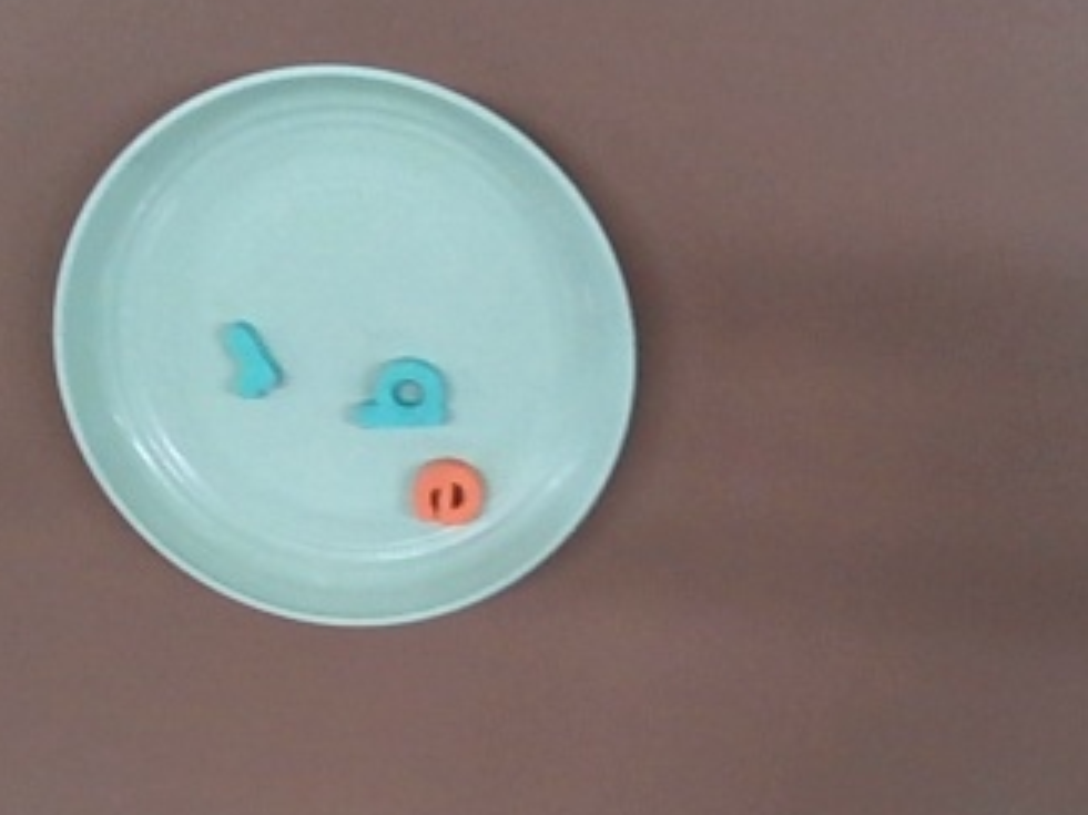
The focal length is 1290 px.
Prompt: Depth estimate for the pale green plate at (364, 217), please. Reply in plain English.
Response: The pale green plate at (364, 217) is at a depth of 44 cm.

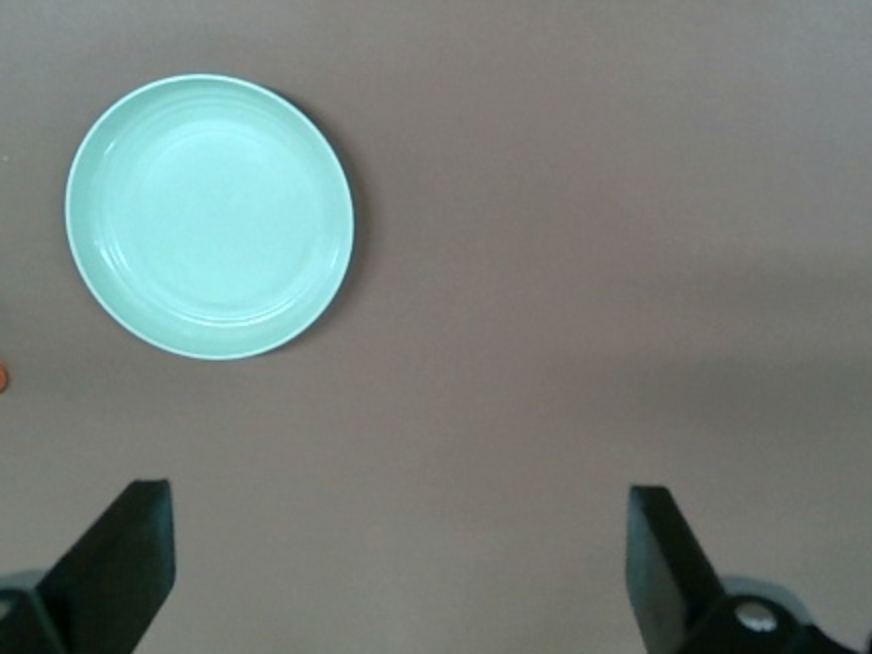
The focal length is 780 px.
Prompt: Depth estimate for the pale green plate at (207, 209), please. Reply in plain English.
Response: The pale green plate at (207, 209) is at a depth of 55 cm.

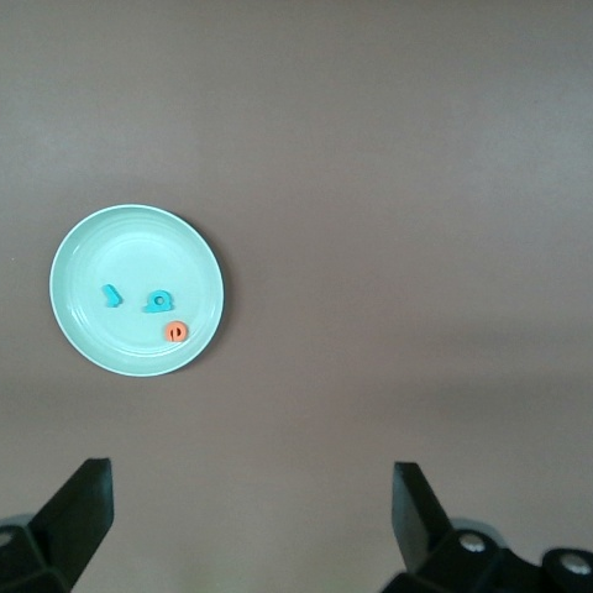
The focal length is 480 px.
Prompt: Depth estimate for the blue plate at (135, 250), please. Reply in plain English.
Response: The blue plate at (135, 250) is at a depth of 56 cm.

